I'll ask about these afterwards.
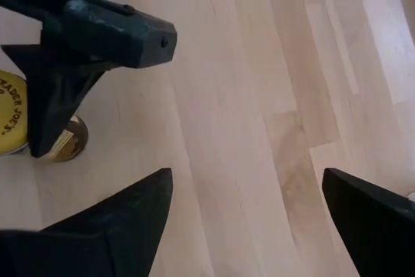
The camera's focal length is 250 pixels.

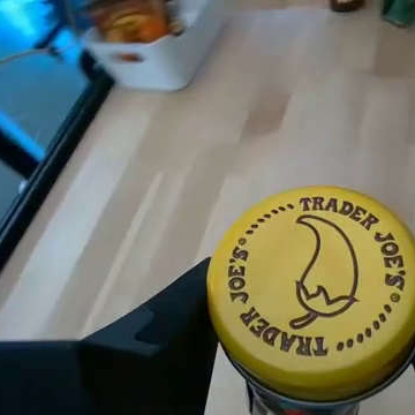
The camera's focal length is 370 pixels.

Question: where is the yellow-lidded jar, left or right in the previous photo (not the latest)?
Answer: left

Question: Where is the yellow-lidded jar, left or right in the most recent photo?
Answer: right

